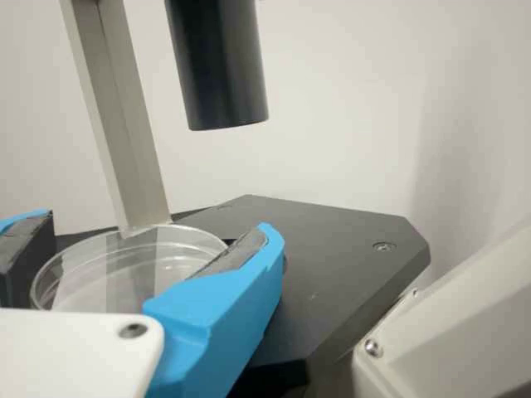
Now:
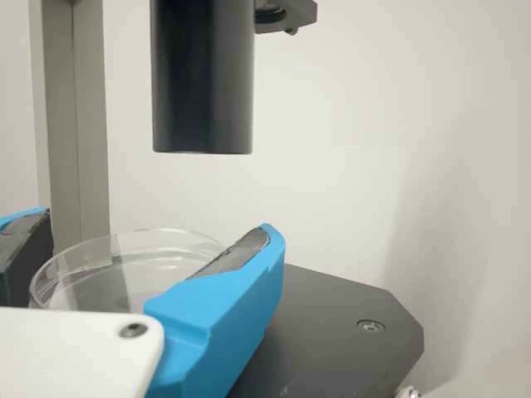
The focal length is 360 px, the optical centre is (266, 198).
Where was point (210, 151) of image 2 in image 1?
moved
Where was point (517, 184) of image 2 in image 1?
out of view
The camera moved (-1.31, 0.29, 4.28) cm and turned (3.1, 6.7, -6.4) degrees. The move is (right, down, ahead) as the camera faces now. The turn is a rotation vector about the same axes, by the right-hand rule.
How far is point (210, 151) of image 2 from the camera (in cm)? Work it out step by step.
In image 1: it moved, so can't triangulate
Estimated depth ≈ 12.8 cm
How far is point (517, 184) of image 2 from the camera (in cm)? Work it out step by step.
In image 1: out of view, so can't triangulate
Estimated depth ≈ 38.6 cm
